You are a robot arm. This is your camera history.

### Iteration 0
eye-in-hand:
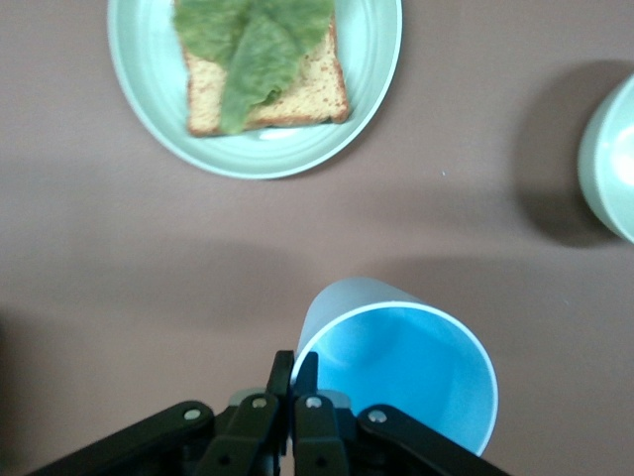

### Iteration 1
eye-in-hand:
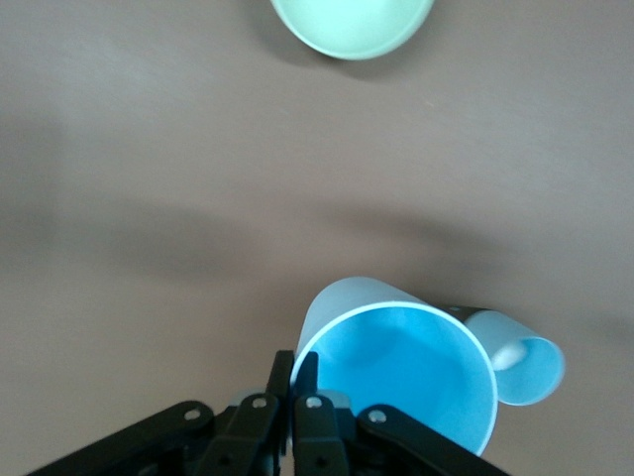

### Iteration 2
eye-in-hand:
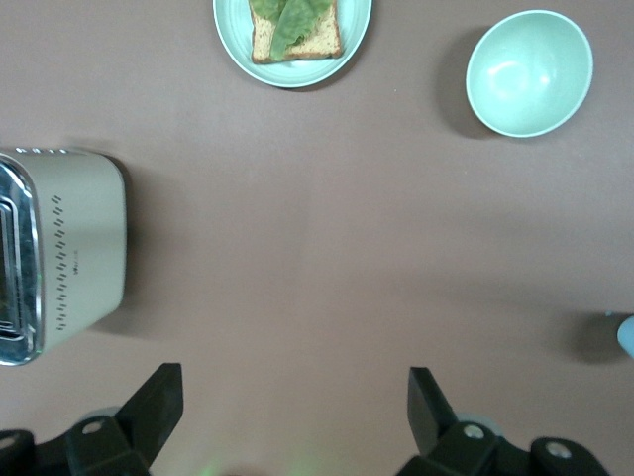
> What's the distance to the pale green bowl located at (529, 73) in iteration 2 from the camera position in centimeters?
46.6 cm
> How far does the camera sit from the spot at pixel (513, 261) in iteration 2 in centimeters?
53.2 cm
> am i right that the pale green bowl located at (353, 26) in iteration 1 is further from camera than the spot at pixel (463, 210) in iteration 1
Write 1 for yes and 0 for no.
0
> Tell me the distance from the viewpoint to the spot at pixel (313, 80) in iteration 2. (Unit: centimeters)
48.9 cm
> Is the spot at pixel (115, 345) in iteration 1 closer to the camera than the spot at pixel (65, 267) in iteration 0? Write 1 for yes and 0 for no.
0
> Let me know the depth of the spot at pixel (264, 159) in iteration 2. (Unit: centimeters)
54.0 cm
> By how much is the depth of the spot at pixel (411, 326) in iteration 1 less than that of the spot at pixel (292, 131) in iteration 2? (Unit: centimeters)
30.7 cm
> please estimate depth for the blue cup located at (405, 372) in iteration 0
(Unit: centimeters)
20.7 cm
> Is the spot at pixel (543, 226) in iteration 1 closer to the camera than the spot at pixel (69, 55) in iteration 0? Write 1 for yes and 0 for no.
0
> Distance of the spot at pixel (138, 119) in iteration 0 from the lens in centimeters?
29.6 cm
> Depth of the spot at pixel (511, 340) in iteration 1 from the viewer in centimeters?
37.2 cm
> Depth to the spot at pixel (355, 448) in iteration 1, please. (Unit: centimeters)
10.9 cm
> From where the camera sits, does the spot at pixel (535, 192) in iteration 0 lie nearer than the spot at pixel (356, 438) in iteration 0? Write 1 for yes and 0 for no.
0
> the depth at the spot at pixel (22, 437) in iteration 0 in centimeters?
35.1 cm
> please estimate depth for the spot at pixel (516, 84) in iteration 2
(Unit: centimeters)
47.1 cm
